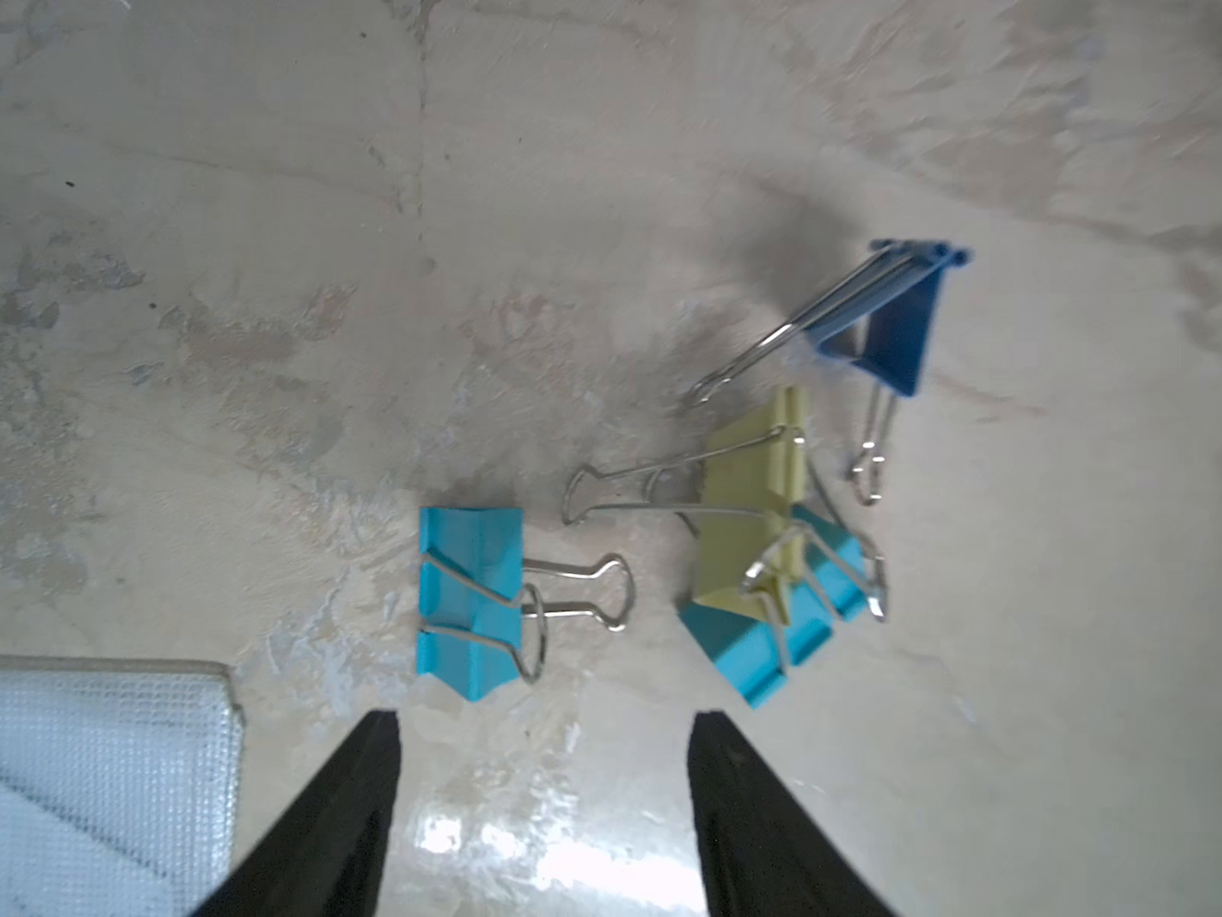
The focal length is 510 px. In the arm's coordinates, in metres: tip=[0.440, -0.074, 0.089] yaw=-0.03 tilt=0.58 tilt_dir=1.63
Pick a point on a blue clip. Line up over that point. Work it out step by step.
Blue clip: at (891, 291)
Going straight down, the gripper lands at: (563, 638)
Gap right in the picture ≈ 0.079 m
Gap up in the picture ≈ 0.086 m
Picture right, in the arm's axes = (cos(yaw), sin(yaw)) = (cos(-0.03), sin(-0.03)) = (1.000, -0.030)
Picture up, in the arm's axes = (-sin(yaw), cos(yaw)) = (0.030, 1.000)
Move = gap right × picture right + gap up × picture up = 0.079 × (1.000, -0.030) + 0.086 × (0.030, 1.000) = (0.082, 0.084) m
Target = tip + move = (0.440, -0.074) + (0.082, 0.084) = (0.522, 0.010) m
Length of the move = √(0.082² + 0.084²) = 0.117 m
Lined up before the move (within 0.02 m)? 0.117 ≥ 0.02, so no
